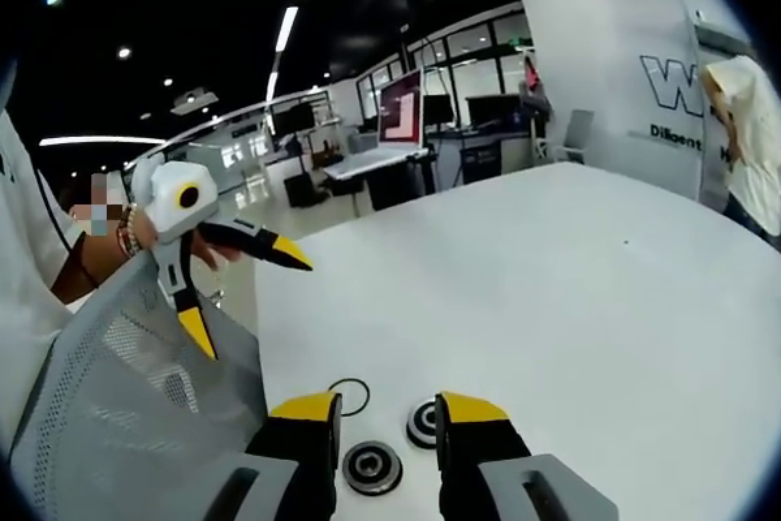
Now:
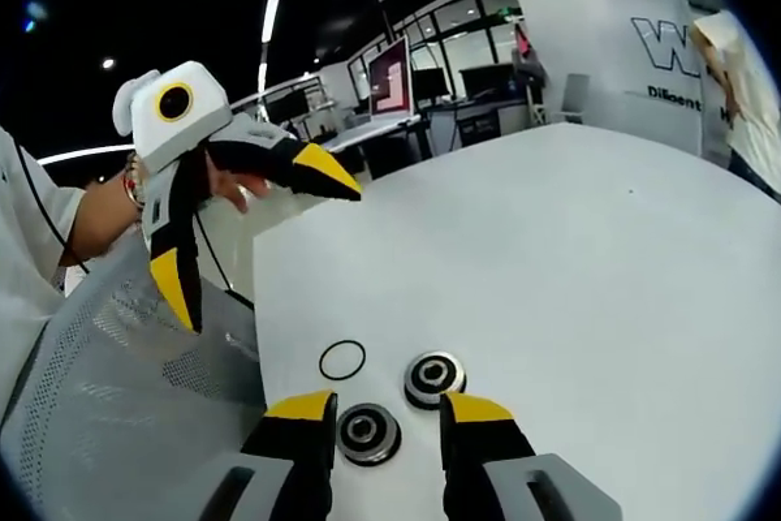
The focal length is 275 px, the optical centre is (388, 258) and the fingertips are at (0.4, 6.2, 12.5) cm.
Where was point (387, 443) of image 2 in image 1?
[390, 477]
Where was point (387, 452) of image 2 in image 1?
[390, 484]
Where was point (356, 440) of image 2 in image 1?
[362, 474]
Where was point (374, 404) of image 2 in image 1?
[378, 442]
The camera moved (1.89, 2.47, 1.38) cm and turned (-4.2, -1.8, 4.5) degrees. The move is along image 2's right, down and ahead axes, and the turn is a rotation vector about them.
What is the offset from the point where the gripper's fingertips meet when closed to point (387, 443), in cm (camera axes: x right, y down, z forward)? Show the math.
In image 1: (390, 477)
Lens distortion: too large to triangulate
Depth by eye ≈ 14.1 cm
Right of the camera ≈ -0.1 cm
Down from the camera ≈ 11.3 cm
From the fingertips = (right, down, depth) - fingertips = (-0.1, 11.3, 14.1) - (0.4, 6.2, 12.5) = (-0.5, 5.1, 1.6) cm
Between the fingers? no
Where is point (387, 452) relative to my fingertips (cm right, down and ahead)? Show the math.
In image 1: (390, 484)
Lens distortion: too large to triangulate
Depth by eye ≈ 13.9 cm
Right of the camera ≈ -0.1 cm
Down from the camera ≈ 11.9 cm
From the fingertips = (right, down, depth) - fingertips = (-0.1, 11.9, 13.9) - (0.4, 6.2, 12.5) = (-0.5, 5.7, 1.4) cm
Between the fingers? no
